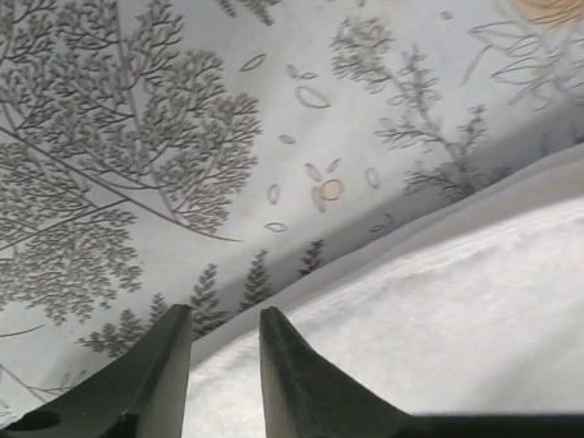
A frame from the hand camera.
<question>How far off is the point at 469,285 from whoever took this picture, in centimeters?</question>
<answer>19.8 centimeters</answer>
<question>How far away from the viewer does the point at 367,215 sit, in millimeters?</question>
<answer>191 millimeters</answer>
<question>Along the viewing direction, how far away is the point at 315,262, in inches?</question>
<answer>7.7 inches</answer>
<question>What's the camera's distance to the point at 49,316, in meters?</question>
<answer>0.173 meters</answer>
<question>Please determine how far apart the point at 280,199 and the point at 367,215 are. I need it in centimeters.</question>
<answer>3.2 centimeters</answer>
